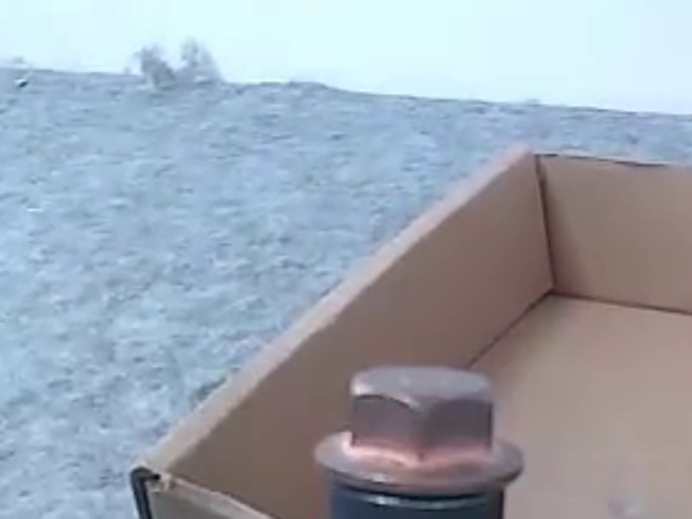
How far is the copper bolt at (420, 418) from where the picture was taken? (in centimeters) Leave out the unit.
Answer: 10.6
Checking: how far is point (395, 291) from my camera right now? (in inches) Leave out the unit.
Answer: 9.2
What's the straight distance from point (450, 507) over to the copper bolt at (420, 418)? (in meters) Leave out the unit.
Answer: 0.009
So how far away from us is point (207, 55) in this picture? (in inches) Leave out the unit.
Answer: 21.2
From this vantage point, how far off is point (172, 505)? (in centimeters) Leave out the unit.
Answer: 16.9
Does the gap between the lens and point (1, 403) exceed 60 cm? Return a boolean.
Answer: false
